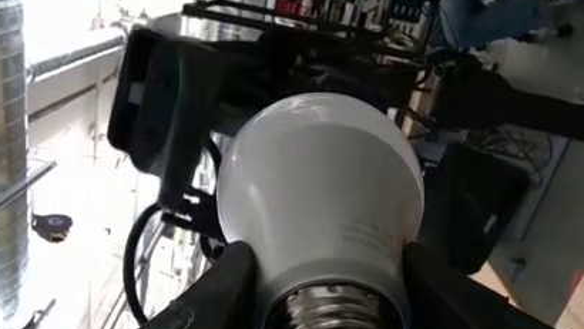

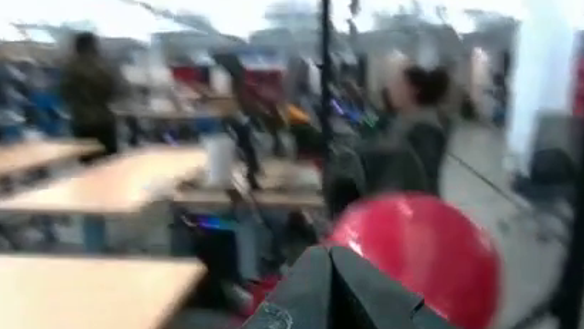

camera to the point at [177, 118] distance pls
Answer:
Maybe 442.3 cm.
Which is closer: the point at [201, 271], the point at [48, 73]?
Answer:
Should be the point at [201, 271].
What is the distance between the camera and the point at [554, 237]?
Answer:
The depth is 388.1 cm.
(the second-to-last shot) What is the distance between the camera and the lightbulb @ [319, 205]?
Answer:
Maybe 9.9 cm.
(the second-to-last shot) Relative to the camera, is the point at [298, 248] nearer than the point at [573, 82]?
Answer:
yes
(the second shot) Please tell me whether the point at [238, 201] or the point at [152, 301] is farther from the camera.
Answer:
The point at [238, 201] is more distant.
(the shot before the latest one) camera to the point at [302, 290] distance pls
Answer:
Depth: 8.5 cm.
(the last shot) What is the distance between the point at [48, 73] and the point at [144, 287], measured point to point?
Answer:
Around 385.8 cm, point to point.
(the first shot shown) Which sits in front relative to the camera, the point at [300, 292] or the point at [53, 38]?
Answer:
The closer one is the point at [300, 292].
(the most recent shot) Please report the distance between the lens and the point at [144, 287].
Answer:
126.9 cm or so.
